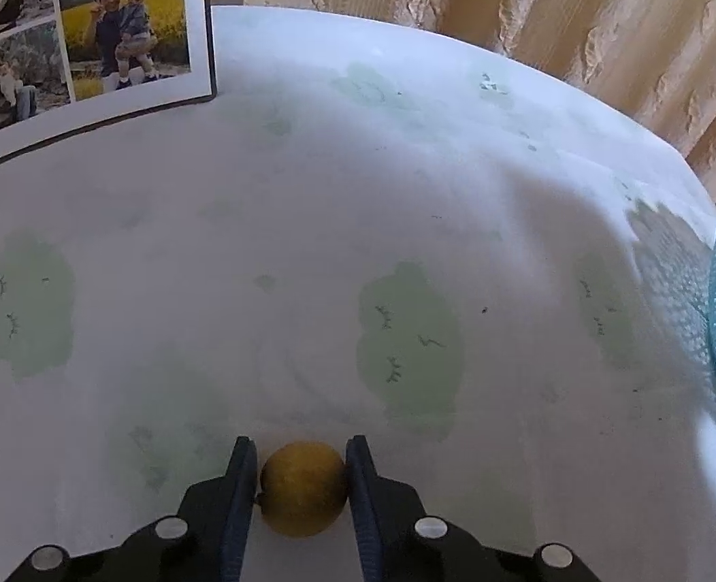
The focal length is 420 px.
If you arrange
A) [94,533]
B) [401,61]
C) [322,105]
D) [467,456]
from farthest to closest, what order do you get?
[401,61], [322,105], [467,456], [94,533]

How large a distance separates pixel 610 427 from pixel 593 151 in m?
0.254

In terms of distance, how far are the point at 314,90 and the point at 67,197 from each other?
160 mm

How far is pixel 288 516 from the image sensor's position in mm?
98

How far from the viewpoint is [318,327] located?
15.2 centimetres

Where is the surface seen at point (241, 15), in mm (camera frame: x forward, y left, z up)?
(253, 76, 206)

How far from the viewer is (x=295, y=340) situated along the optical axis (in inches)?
5.77

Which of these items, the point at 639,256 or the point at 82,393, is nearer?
the point at 82,393

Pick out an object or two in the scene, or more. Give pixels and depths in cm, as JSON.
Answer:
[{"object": "tabletop", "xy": [236, 247], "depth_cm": 16.3}, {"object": "small yellow fruit", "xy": [303, 497], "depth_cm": 9.9}]

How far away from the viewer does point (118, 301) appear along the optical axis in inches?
5.40

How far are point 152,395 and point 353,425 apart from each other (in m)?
0.068

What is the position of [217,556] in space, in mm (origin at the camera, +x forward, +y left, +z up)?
(64, 26, -50)

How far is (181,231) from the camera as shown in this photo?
0.161m

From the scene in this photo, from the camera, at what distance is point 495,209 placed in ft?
0.715

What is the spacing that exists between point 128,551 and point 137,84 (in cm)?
22.4

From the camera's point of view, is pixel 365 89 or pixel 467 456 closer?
pixel 467 456

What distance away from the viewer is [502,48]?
1.560 feet

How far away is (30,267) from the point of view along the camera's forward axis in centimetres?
13.4
